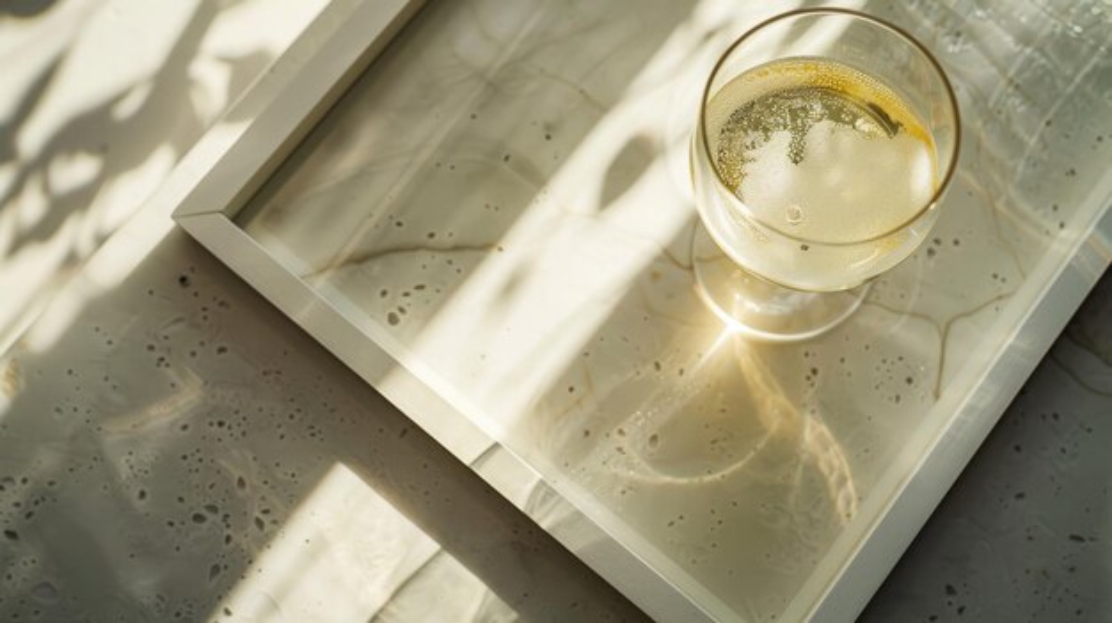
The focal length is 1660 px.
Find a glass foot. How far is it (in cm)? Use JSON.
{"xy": [764, 299], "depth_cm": 59.4}
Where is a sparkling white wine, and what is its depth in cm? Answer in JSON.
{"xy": [818, 169], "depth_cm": 55.2}
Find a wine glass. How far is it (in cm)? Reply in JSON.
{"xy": [816, 169], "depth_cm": 55.2}
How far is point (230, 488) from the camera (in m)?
0.603
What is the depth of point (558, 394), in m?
0.589
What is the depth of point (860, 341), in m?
0.587
